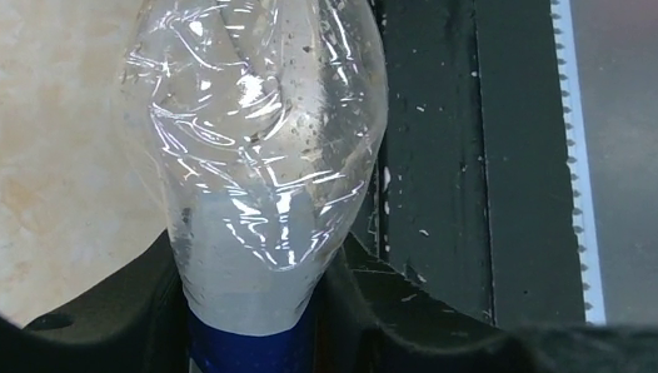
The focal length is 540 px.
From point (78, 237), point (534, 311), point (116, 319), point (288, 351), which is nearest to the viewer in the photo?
point (116, 319)

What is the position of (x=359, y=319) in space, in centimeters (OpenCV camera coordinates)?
(0.4, 2.0, 8.2)

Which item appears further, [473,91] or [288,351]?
[473,91]

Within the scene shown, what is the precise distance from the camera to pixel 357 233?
0.33 meters

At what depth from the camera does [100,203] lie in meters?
0.30

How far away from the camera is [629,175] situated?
0.36 m

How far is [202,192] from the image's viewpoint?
86 mm

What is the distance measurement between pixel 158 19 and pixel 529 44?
32.8 cm

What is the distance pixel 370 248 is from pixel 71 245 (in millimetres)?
175

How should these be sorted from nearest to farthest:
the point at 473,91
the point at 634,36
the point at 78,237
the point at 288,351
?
the point at 288,351
the point at 78,237
the point at 473,91
the point at 634,36

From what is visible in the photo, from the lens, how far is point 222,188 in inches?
3.39

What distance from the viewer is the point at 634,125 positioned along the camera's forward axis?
37.1 cm

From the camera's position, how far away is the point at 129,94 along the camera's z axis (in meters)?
0.09

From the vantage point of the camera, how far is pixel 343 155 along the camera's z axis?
9.4cm

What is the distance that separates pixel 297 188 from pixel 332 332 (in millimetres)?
30

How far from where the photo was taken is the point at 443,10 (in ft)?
1.20

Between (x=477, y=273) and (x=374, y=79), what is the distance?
0.25 meters

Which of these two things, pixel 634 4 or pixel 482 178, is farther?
pixel 634 4

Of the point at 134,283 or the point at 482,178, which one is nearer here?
the point at 134,283

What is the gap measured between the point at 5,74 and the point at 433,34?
274 mm

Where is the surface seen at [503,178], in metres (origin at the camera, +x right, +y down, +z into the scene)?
(0.105, -0.006, 0.346)

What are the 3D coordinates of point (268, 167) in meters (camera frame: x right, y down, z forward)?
(-0.010, -0.003, 0.088)
